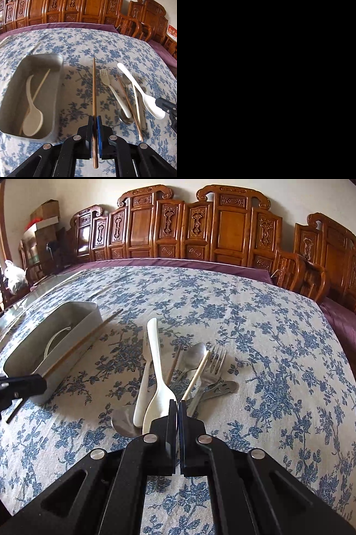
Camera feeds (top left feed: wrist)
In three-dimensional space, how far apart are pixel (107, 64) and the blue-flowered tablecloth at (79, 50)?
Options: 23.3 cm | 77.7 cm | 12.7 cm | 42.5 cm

12.7 cm

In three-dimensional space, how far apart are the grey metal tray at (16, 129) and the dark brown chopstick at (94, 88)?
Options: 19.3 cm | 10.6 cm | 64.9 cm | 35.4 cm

19.3 cm

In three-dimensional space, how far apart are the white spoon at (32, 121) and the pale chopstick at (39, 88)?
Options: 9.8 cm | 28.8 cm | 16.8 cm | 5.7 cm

9.8 cm

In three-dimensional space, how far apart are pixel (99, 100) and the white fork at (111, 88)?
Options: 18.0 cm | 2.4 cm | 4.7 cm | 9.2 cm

4.7 cm

